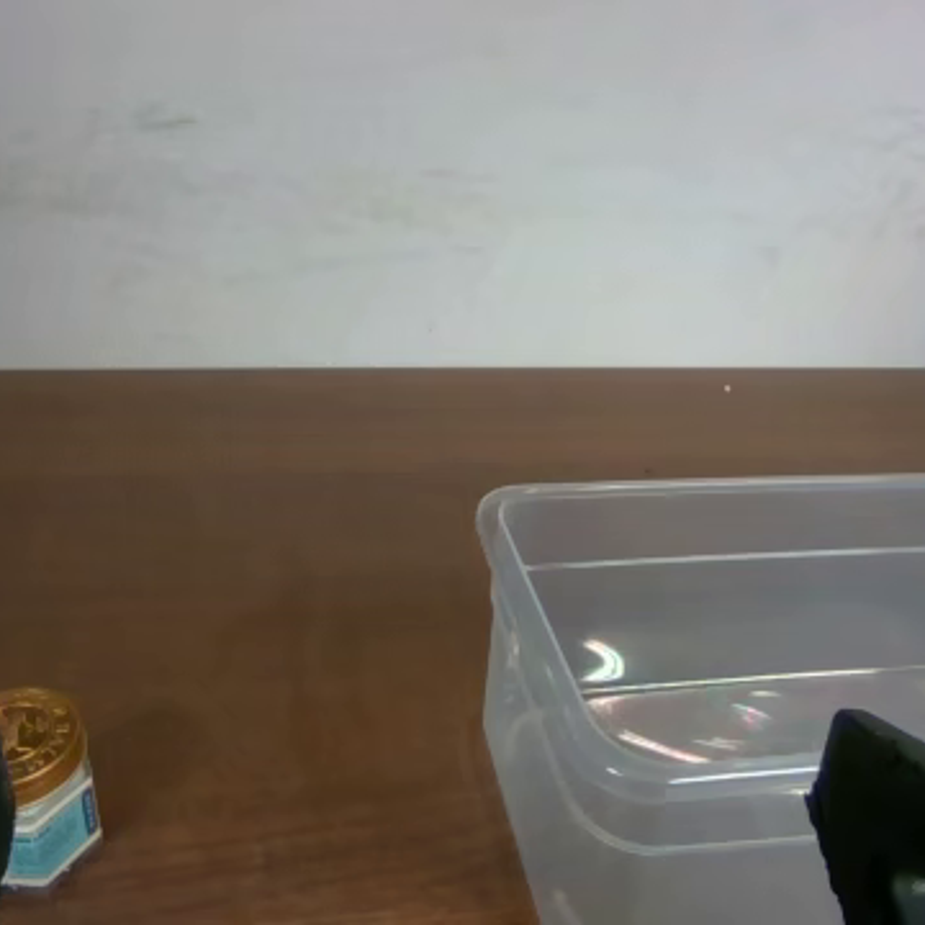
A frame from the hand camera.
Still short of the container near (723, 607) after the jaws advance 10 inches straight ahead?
No.
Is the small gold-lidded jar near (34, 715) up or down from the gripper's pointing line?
Down.
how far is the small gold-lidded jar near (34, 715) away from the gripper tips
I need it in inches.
Approx. 7.7 inches.
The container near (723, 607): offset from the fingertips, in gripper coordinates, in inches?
Right 4.7 inches, then down 4.9 inches, then forward 8.0 inches.
